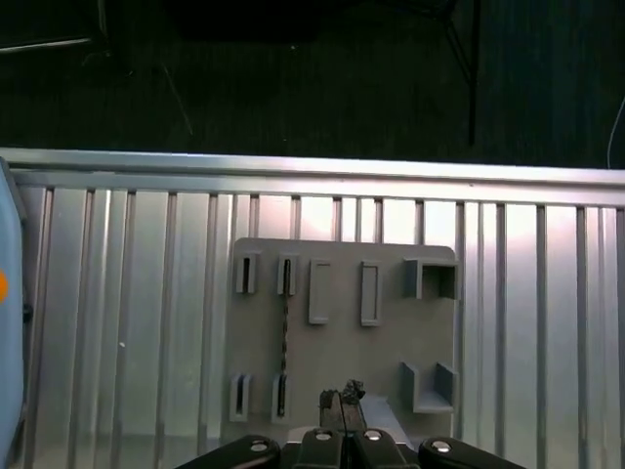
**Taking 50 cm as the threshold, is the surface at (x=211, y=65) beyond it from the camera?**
Yes.

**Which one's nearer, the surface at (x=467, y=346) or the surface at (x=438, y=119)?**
The surface at (x=467, y=346).

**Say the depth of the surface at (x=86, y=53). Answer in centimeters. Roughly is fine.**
Roughly 119 cm.

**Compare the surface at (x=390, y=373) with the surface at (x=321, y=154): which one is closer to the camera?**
The surface at (x=390, y=373).

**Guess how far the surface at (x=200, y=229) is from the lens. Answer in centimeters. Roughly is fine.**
Roughly 37 cm.

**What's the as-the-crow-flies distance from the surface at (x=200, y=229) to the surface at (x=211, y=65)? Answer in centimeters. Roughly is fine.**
Roughly 101 cm.

